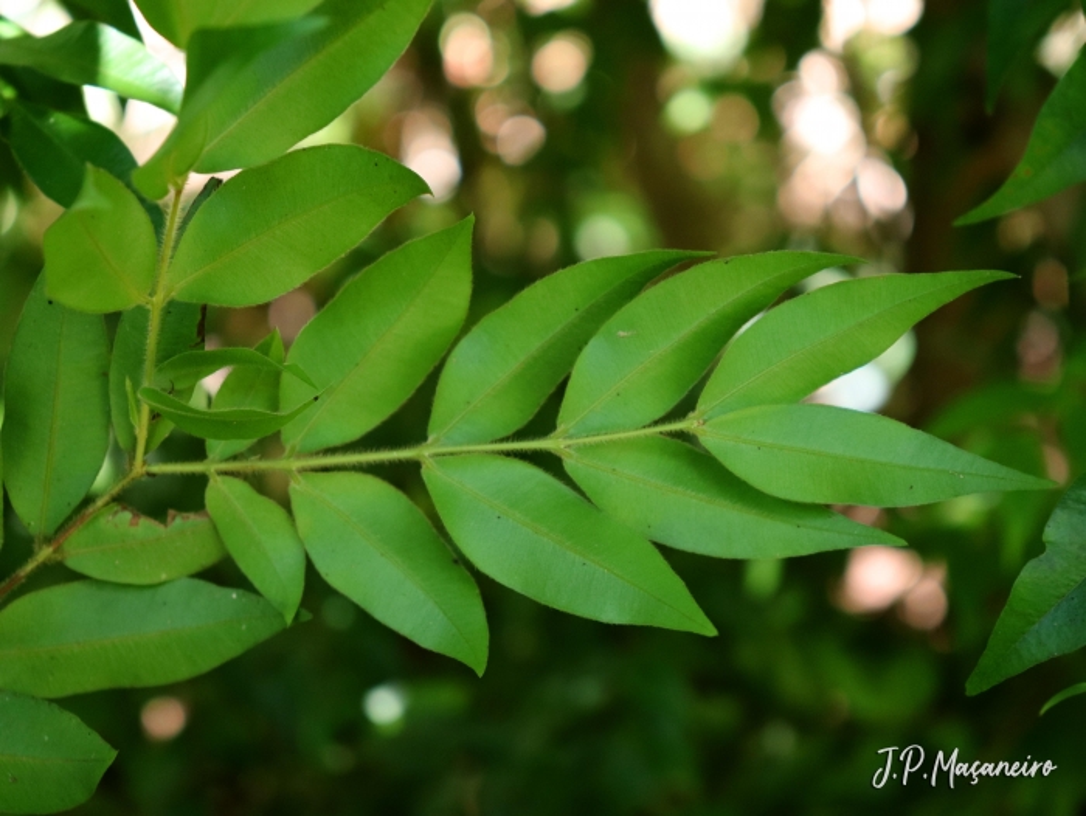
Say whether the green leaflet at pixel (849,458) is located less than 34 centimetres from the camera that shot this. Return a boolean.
true

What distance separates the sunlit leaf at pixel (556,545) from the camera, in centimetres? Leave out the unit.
23.4

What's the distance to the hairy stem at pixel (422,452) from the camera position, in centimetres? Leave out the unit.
24.5

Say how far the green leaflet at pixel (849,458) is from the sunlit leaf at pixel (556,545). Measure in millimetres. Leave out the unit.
47

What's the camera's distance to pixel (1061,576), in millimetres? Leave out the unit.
225

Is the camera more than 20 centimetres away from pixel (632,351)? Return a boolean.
true

